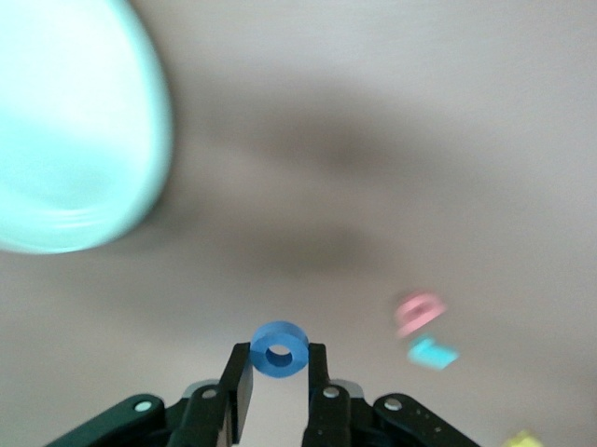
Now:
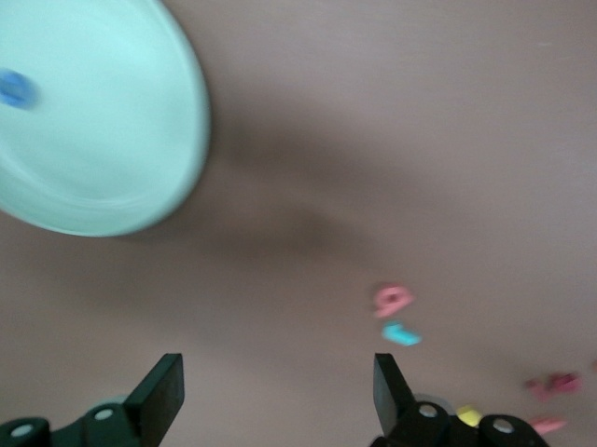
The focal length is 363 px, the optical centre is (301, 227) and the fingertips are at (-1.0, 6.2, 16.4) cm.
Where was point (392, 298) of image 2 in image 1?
[420, 308]
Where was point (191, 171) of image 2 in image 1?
[157, 166]
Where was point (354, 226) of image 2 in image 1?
[369, 225]
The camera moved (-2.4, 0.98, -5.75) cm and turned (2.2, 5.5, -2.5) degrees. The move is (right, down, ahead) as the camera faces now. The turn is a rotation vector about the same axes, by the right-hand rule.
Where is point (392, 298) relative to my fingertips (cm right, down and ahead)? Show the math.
Match in image 1: (420, 308)
Lens distortion: small
With the camera's turn undone = (420, 308) rotated by (-2.2, -5.5, 2.5) degrees = (380, 325)
Disparity in y = 325 − 298 = 27 px
Pixels from centre = 325 − 227 = 98 px
Depth = (focal length × move down − pixels from centre × move ahead) / disparity = (363 × 0.98 − 98 × (-5.75)) / 27 = (355.74 − (-563.5)) / 27 = 919.24 / 27 = 34.0 cm
Right of the camera = (x − centre x) × depth / focal length = (392 − 301) × 34.0 / 363 = 8.5 cm
Down from the camera = (y − centre y) × depth / focal length = (298 − 227) × 34.0 / 363 = 6.7 cm
Offset = (right, down, depth) − fingertips = (8.5, 6.7, 34.0) − (-1.0, 6.2, 16.4) = (9.5, 0.5, 17.6) cm
Would closing now pinch that exact spot? no
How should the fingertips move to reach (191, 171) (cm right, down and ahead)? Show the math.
Match in image 1: (157, 166)
Lens distortion: small
With the camera's turn undone = (157, 166) rotated by (-2.2, -5.5, 2.5) degrees = (119, 171)
Disparity in x = 119 − 191 = -72 px
Pixels from centre = 119 − 301 = -182 px
Depth = (focal length × move right − pixels from centre × move ahead) / disparity = (363 × (-2.4) − (-182) × (-5.75)) / (-72) = (-871.2 − 1046.5) / (-72) = -1917.7 / (-72) = 26.6 cm
Right of the camera = (x − centre x) × depth / focal length = (191 − 301) × 26.6 / 363 = -8.1 cm
Down from the camera = (y − centre y) × depth / focal length = (171 − 227) × 26.6 / 363 = -4.1 cm
Offset = (right, down, depth) − fingertips = (-8.1, -4.1, 26.6) − (-1.0, 6.2, 16.4) = (-7.1, -10.3, 10.2) cm
Would closing now pinch that exact spot? no
